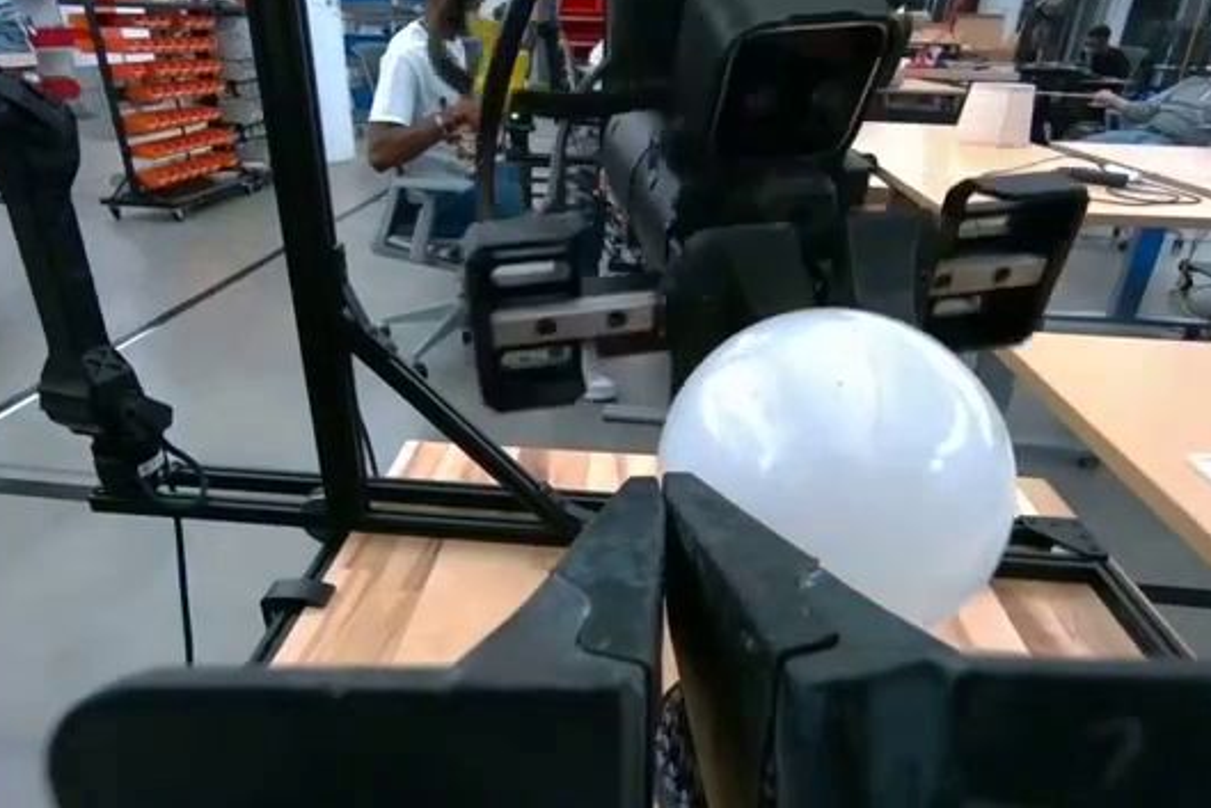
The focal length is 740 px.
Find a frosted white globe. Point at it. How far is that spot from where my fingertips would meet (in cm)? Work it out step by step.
Where the fingertips would meet: pixel (662, 514), depth ≈ 10.9 cm
Frosted white globe: pixel (834, 422), depth ≈ 13.7 cm
Ahead = object depth - fingertip depth = 13.7 - 10.9 = 2.8 cm
Right of the fingertips ≈ 3.5 cm
Down from the fingertips ≈ -1.2 cm
Distance = √(ahead² + right² + down²) = √(2.8² + 3.5² + (-1.2)²) = 4.6 cm
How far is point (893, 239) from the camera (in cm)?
18.8
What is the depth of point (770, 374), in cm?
14.4
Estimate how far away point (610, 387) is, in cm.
248.1
